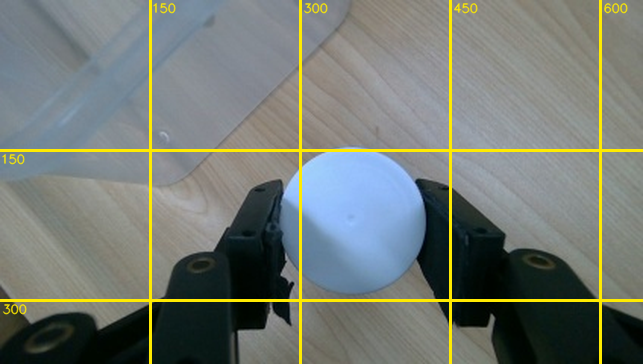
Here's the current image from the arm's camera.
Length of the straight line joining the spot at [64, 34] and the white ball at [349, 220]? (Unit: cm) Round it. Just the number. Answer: 24
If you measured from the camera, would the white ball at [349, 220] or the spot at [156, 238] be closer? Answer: white ball at [349, 220]
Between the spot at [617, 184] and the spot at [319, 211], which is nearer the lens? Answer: spot at [319, 211]
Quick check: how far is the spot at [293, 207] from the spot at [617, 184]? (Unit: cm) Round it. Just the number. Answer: 19
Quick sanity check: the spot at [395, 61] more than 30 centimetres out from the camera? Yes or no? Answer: No
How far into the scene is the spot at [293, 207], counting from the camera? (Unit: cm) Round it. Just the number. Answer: 8
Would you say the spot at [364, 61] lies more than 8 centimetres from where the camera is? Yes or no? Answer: Yes
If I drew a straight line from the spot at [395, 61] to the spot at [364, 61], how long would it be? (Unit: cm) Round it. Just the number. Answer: 2
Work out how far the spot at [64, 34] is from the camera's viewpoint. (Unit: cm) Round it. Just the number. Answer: 21
